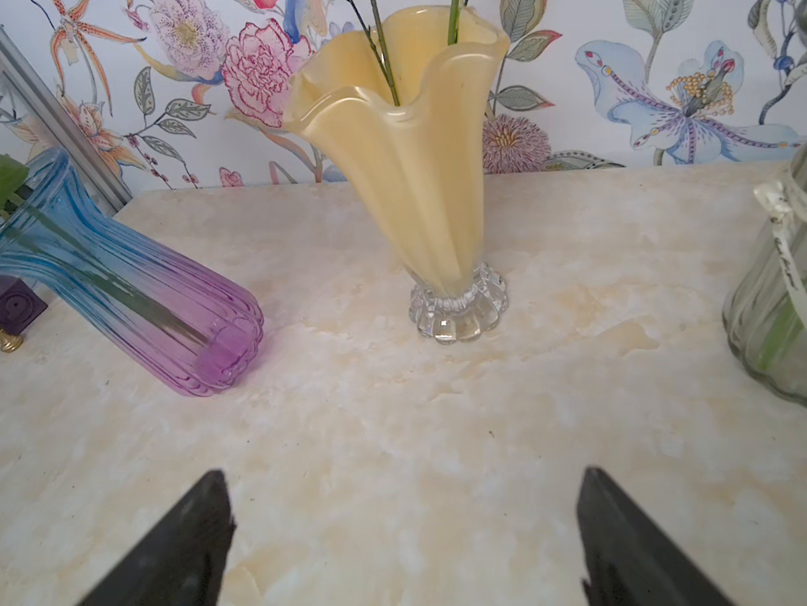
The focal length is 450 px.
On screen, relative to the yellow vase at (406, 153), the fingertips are lower.
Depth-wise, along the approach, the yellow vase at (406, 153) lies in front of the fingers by 19 centimetres.
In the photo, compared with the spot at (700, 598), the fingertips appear higher.
